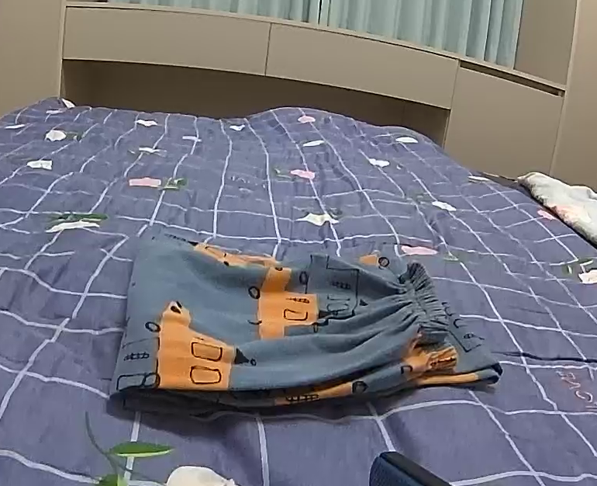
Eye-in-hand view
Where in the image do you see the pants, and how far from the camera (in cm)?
x=277, y=327, 35 cm

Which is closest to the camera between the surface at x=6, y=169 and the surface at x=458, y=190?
the surface at x=6, y=169

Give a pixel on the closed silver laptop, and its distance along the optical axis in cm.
not in frame

